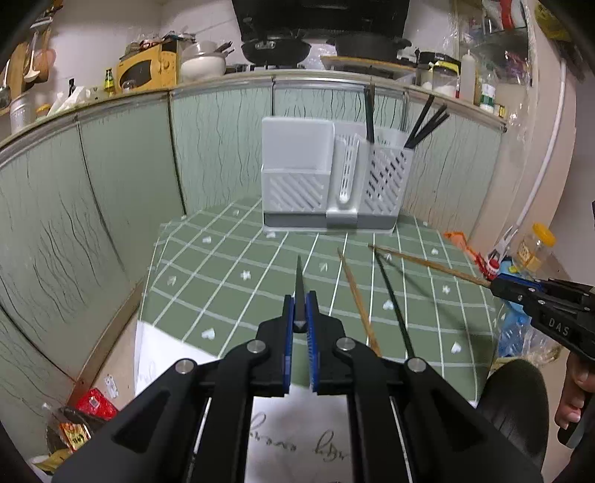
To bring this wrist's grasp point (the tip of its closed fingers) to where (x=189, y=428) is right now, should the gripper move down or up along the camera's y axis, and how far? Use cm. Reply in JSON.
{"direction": "down", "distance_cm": 1.8}

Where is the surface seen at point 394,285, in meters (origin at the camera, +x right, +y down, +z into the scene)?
(0.136, 0.053, 0.299)

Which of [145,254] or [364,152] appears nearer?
[364,152]

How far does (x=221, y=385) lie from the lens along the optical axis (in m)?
0.056

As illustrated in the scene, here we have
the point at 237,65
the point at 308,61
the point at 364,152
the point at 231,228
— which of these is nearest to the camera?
the point at 364,152

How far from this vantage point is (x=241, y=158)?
2.694 feet

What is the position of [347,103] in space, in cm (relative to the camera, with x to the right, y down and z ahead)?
(16.8, -48.0, 64.0)

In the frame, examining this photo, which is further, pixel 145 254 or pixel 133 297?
pixel 145 254

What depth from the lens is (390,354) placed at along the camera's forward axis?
0.216 metres

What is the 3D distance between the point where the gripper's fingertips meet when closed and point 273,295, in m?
0.155

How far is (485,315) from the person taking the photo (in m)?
0.243

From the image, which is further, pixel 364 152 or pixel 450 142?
pixel 450 142

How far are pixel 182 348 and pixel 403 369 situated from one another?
0.231 m

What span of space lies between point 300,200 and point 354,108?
0.522 metres

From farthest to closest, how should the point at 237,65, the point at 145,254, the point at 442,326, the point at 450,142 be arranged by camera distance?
the point at 237,65, the point at 145,254, the point at 450,142, the point at 442,326

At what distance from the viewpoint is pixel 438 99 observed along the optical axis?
542 millimetres

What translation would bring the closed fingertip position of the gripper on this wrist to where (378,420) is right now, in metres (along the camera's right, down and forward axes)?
(0.021, 0.010, -0.087)

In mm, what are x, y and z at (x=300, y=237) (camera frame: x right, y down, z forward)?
(5, -17, 383)

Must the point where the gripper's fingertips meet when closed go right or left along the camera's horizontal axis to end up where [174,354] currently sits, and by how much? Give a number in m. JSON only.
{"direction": "left", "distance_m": 0.134}

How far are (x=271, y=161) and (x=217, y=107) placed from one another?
23.55 inches

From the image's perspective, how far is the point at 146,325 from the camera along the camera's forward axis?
0.226 m

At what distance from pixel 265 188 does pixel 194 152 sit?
0.696m

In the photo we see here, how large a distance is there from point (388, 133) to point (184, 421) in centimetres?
45.6

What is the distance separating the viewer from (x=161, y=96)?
2.122ft

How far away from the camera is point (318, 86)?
0.621 meters

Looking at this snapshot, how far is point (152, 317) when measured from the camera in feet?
0.779

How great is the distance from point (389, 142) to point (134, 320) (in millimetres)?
1006
